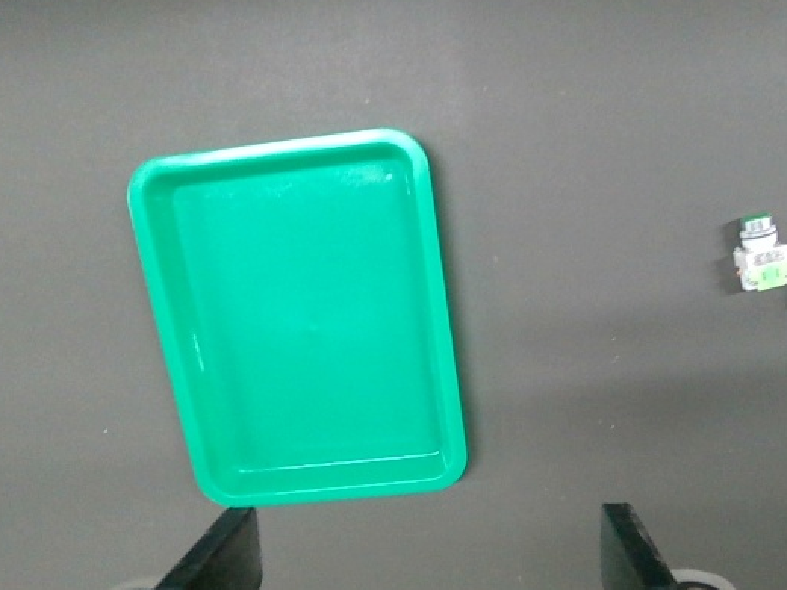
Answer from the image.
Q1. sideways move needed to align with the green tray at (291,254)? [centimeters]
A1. 15.5 centimeters left

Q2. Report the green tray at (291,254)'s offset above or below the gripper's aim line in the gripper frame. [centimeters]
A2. 9.1 centimeters up

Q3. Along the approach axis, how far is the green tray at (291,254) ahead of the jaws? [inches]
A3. 15.2 inches

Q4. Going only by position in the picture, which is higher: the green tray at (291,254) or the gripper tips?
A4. the green tray at (291,254)

